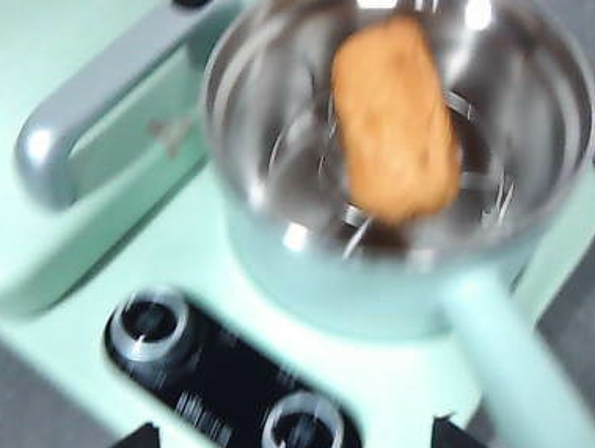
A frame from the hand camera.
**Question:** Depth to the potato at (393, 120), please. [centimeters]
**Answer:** Approximately 28.1 cm.

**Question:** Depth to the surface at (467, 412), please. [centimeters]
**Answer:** Approximately 30.3 cm.

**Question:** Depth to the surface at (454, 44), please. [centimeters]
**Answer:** Approximately 31.6 cm.

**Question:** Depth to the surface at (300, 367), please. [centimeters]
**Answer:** Approximately 31.4 cm.

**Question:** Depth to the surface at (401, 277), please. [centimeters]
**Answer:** Approximately 25.6 cm.

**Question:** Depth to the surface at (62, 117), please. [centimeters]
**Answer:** Approximately 30.0 cm.

